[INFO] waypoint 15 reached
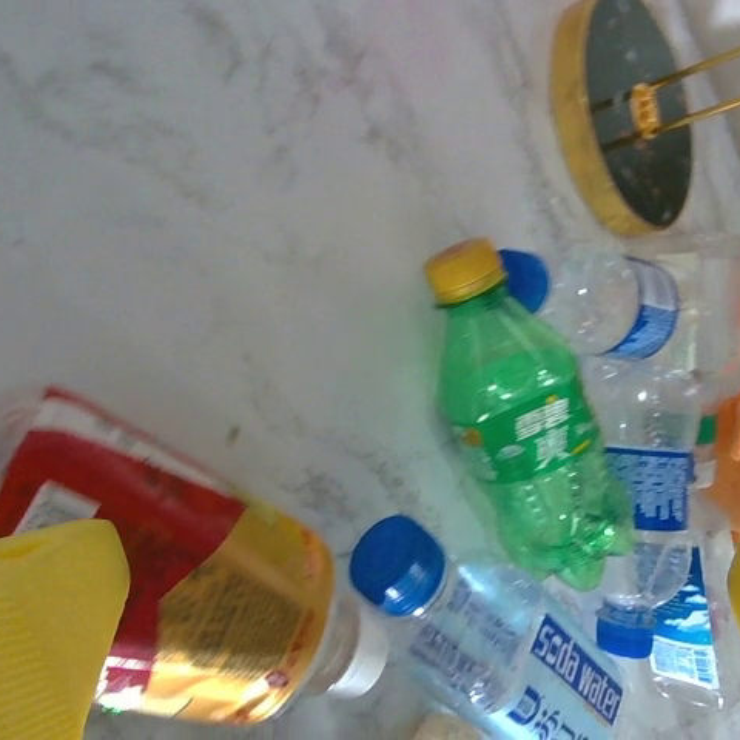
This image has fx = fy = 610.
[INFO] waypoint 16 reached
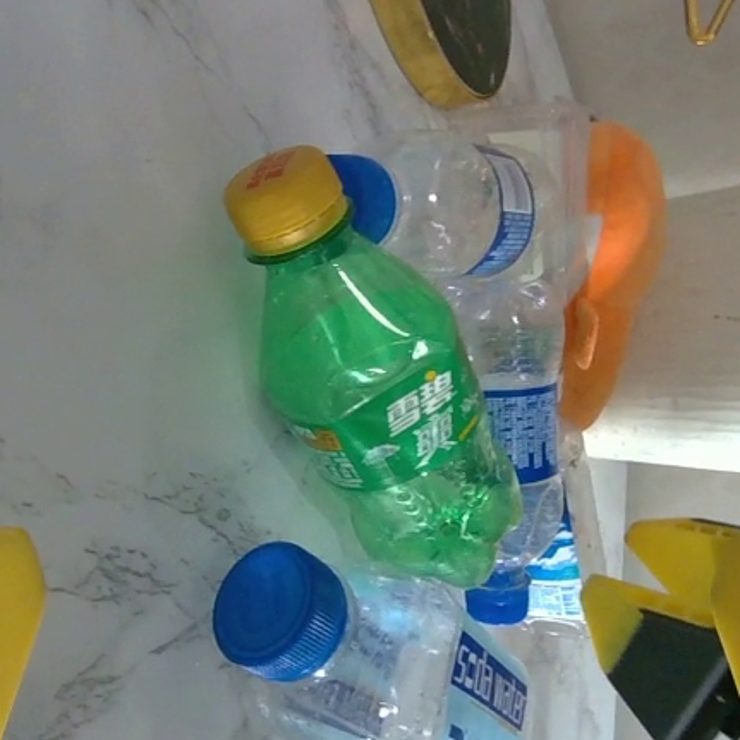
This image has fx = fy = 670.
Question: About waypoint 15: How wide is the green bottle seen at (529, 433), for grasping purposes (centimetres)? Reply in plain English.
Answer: The true width of the green bottle seen at (529, 433) is 5.6 cm.

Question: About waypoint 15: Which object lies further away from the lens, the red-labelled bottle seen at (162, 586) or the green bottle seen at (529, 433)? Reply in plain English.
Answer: Ranking the red-labelled bottle seen at (162, 586) and the green bottle seen at (529, 433) by depth, the farther comes out as the green bottle.

